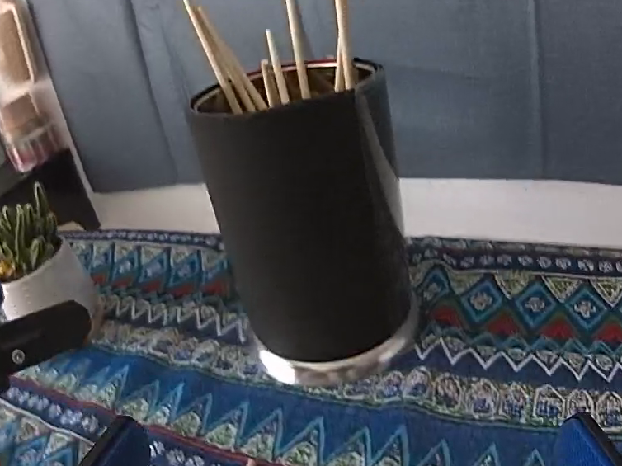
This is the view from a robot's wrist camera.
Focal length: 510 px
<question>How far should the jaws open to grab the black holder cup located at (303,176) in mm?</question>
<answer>97</answer>
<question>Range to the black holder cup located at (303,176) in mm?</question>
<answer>229</answer>
